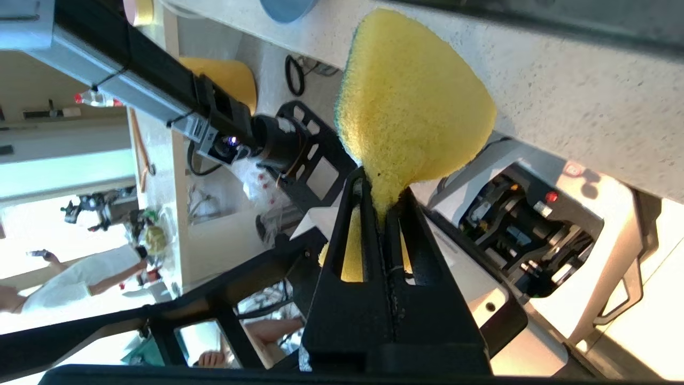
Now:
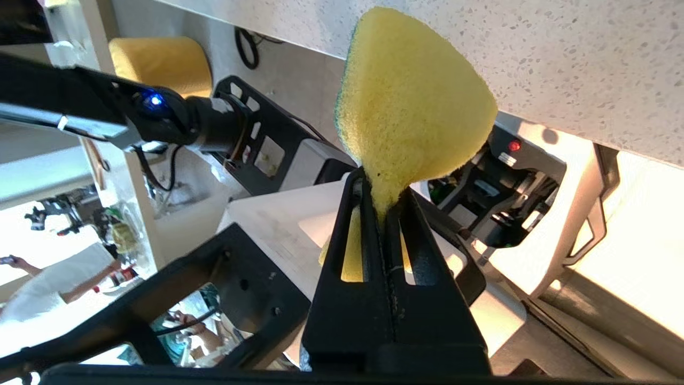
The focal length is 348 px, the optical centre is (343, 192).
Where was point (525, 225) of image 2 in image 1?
[554, 278]
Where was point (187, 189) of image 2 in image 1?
[215, 202]
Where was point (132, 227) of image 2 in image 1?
[166, 231]
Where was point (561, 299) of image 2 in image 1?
[587, 362]
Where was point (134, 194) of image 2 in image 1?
[174, 199]
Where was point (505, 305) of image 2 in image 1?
[545, 345]
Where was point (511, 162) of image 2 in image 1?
[545, 213]
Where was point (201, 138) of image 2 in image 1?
[265, 153]
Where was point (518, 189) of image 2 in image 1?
[551, 240]
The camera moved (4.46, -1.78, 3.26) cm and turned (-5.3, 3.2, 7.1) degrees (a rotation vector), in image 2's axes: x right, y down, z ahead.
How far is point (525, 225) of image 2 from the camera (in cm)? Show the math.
In image 1: (554, 278)
Lens distortion: small
Without the rotation = (554, 278) rotated by (5.3, -3.2, -7.1) degrees = (532, 218)
Shift in x = 532 - 525 = 7 px, too small to triangulate
Depth by eye: about 102.6 cm
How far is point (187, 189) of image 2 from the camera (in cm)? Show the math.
In image 1: (215, 202)
Lens distortion: small
Without the rotation = (215, 202) rotated by (5.3, -3.2, -7.1) degrees = (193, 187)
Shift in x = 193 - 187 = 6 px, too small to triangulate
Depth by eye: about 320.4 cm
